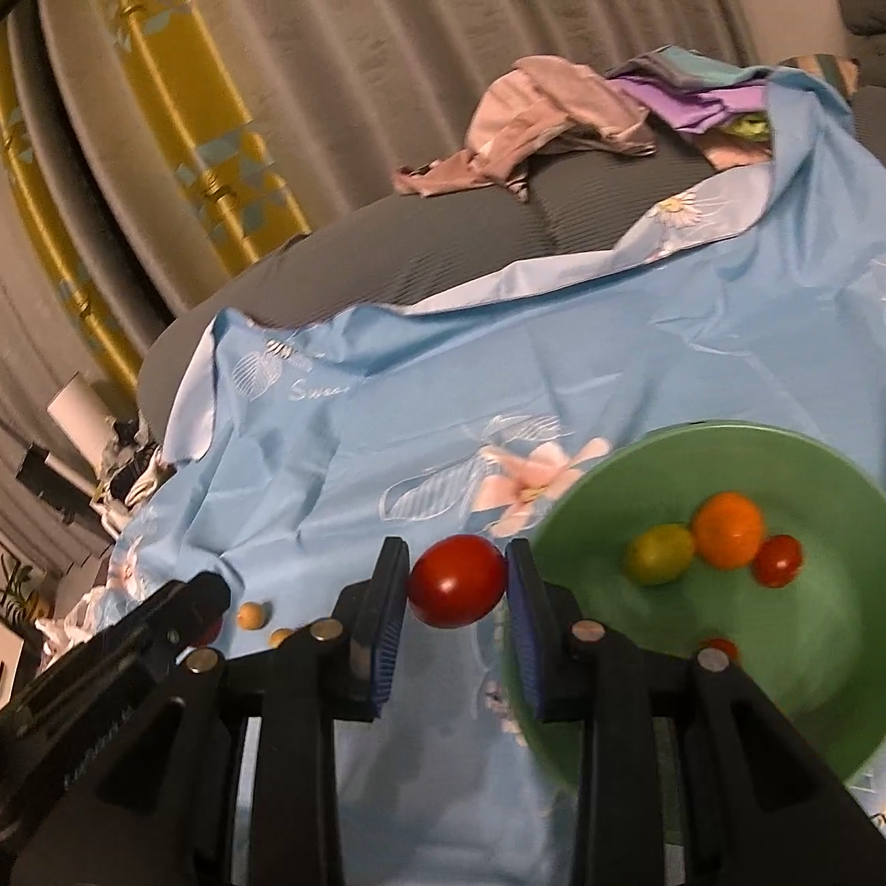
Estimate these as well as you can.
Question: When passing the orange fruit at (729, 530) over to the red tomato at (456, 590), does the object travel leftward in the photo?
Answer: yes

Question: With columns numbered from the right edge, is the column shift that would bring the orange fruit at (729, 530) to the centre positive or negative?
Answer: positive

Question: Compared with the right side of the image, does the left side show less or more of the yellow-green fruit at (660, 554)?
Answer: less

Question: If a point cloud filter discards everything nearer than a cutoff distance, which of the orange fruit at (729, 530) or the red tomato at (456, 590) could survive while the other is cut?
Answer: the orange fruit

Question: Would it be accurate to say the red tomato at (456, 590) is farther from the camera than the yellow-green fruit at (660, 554)?
Answer: no

